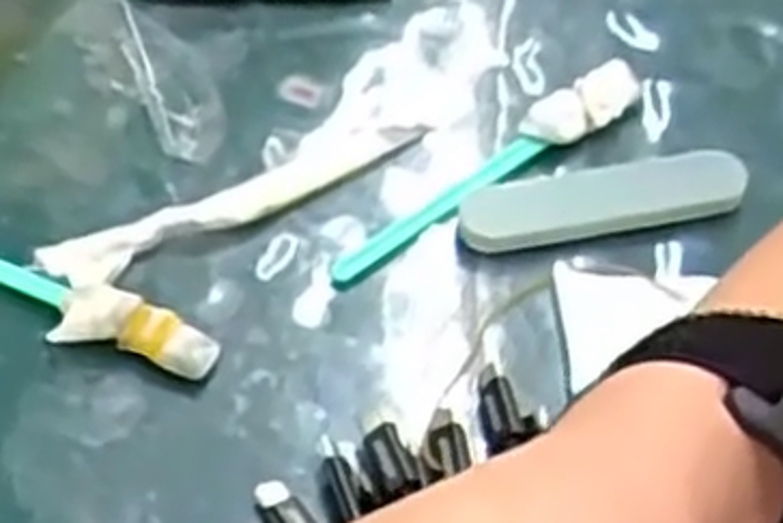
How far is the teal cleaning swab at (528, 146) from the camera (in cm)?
41.1
